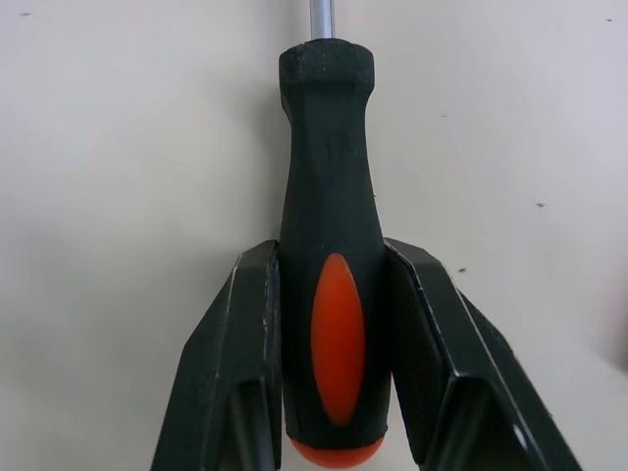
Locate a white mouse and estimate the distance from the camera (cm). The camera can't see the white mouse from here.
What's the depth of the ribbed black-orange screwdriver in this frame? ~8.3cm.
